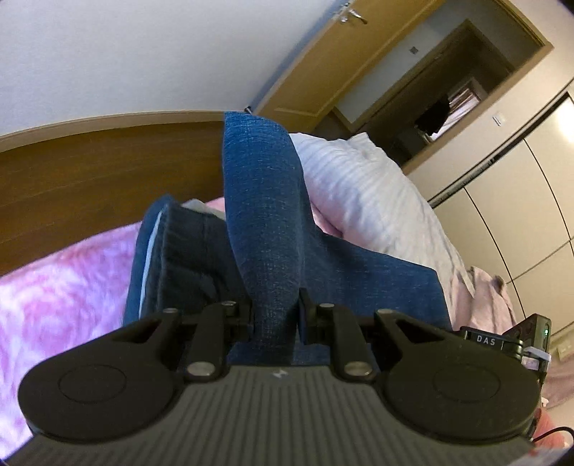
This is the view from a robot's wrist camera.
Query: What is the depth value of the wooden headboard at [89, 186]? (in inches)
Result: 34.8 in.
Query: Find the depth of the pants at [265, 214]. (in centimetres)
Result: 14.1 cm.
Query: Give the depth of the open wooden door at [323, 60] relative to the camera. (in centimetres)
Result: 152.5 cm.
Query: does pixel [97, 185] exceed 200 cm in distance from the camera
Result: Nope.
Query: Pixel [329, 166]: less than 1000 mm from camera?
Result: Yep.
